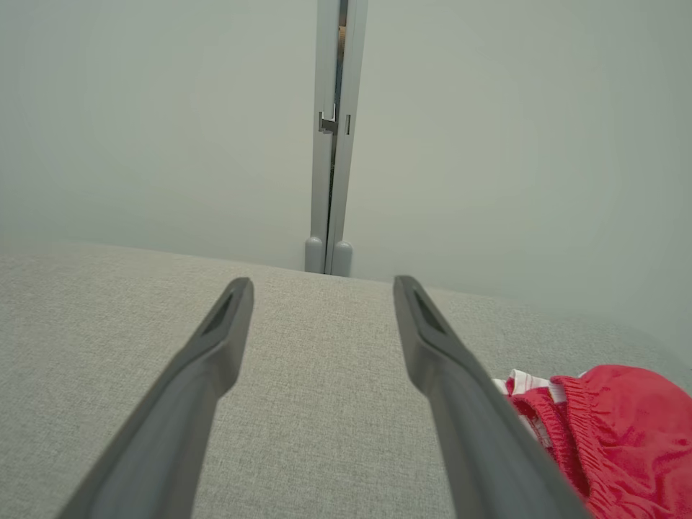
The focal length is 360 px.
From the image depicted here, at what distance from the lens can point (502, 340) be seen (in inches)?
15.02

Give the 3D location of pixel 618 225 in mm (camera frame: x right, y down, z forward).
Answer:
(500, -62, 693)

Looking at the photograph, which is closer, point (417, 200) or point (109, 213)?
point (417, 200)

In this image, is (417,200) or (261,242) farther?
(261,242)

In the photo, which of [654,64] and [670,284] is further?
[670,284]

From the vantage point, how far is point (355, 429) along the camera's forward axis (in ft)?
0.883

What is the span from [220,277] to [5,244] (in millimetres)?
323

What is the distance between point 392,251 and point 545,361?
1.493 feet

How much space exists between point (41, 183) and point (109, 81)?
354 mm

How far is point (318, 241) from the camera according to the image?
0.799 m

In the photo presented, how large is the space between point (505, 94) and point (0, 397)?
75.6 centimetres

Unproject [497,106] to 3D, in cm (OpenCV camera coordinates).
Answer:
(25.5, -25.9, 62.3)

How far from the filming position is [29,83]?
67.2cm

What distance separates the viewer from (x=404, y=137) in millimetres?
669

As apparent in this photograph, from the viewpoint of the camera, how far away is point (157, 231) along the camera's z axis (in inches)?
32.73

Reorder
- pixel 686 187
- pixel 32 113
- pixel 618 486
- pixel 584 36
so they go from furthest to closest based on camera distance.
pixel 32 113, pixel 686 187, pixel 584 36, pixel 618 486

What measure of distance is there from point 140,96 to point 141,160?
5.31 inches

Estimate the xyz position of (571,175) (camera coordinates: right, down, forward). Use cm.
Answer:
(39.8, -14.9, 66.2)

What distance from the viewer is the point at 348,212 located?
761 mm

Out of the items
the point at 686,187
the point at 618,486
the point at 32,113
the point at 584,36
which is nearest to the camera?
the point at 618,486

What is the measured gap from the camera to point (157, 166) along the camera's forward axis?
0.745 meters

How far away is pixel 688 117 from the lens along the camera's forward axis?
1.933 ft

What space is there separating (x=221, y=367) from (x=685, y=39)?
2.575ft
